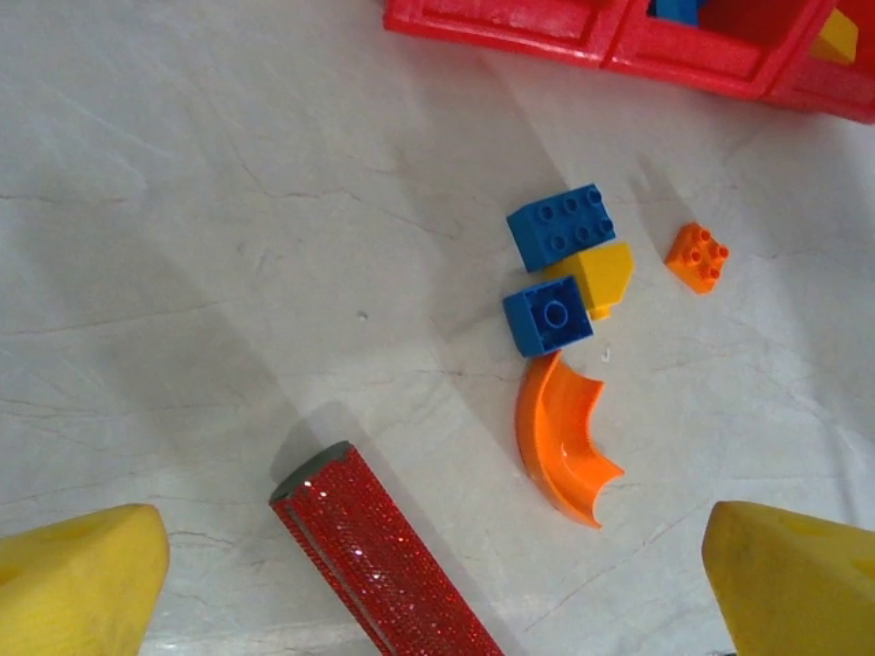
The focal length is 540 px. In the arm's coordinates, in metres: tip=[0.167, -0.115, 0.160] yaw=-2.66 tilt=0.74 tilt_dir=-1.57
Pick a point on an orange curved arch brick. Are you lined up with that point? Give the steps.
Orange curved arch brick: pixel (557, 399)
Spot straight below the gripper: (313, 480)
Gap right in the picture ≈ 0.120 m
Gap up in the picture ≈ 0.032 m
Picture right, in the arm's axes = (cos(yaw), sin(yaw)) = (cos(-2.66), sin(-2.66)) = (-0.886, -0.463)
Picture up, in the arm's axes = (-sin(yaw), cos(yaw)) = (0.463, -0.886)
Move = gap right × picture right + gap up × picture up = 0.120 × (-0.886, -0.463) + 0.032 × (0.463, -0.886) = (-0.092, -0.084) m
Goal = tip + move = (0.167, -0.115) + (-0.092, -0.084) = (0.075, -0.199) m
Distance to move = √((-0.092)² + (-0.084)²) = 0.125 m
Lined up (within 0.02 m)? 0.125 ≥ 0.02, so no
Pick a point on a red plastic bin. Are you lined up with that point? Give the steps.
Red plastic bin: pixel (566, 30)
Spot straight below the gripper: (313, 480)
Gap right in the picture ≈ 0.117 m
Gap up in the picture ≈ 0.214 m
Picture right, in the arm's axes = (cos(yaw), sin(yaw)) = (cos(-2.66), sin(-2.66)) = (-0.886, -0.463)
Picture up, in the arm's axes = (-sin(yaw), cos(yaw)) = (0.463, -0.886)
Move = gap right × picture right + gap up × picture up = 0.117 × (-0.886, -0.463) + 0.214 × (0.463, -0.886) = (-0.005, -0.244) m
Goal = tip + move = (0.167, -0.115) + (-0.005, -0.244) = (0.162, -0.359) m
Distance to move = √((-0.005)² + (-0.244)²) = 0.244 m
Lined up (within 0.02 m)? 0.244 ≥ 0.02, so no
